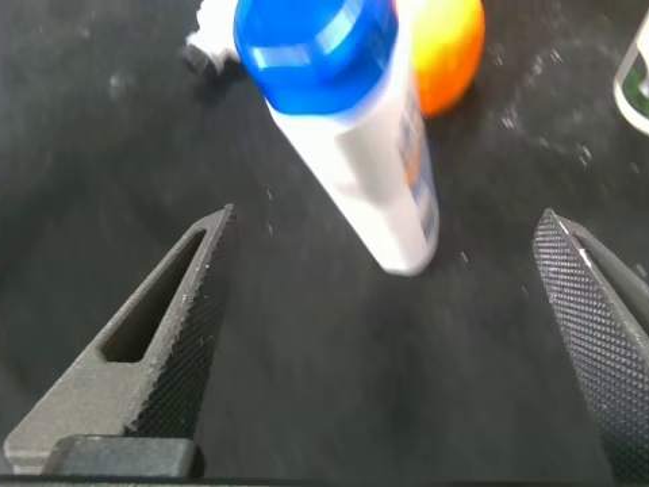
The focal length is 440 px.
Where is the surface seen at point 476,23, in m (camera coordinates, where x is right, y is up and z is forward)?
(0.073, 0.106, 0.207)

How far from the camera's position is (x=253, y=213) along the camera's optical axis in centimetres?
27.1

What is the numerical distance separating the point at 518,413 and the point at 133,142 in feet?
0.974

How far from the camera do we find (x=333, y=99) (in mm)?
96

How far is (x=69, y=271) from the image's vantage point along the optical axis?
30.1 centimetres

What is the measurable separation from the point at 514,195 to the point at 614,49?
0.339 ft

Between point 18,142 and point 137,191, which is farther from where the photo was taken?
point 18,142

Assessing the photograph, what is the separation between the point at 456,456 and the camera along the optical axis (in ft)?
0.648

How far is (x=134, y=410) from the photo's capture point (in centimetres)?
7.6

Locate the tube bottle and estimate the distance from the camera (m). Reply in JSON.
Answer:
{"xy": [349, 122], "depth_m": 0.103}

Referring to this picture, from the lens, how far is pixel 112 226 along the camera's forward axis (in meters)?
0.301

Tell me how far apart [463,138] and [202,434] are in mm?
217

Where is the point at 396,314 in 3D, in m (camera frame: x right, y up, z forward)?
(0.038, -0.037, 0.226)

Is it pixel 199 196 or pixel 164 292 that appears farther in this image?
pixel 199 196

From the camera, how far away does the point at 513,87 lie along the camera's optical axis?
246 millimetres

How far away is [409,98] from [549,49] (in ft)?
0.607

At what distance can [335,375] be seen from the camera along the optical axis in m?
0.226
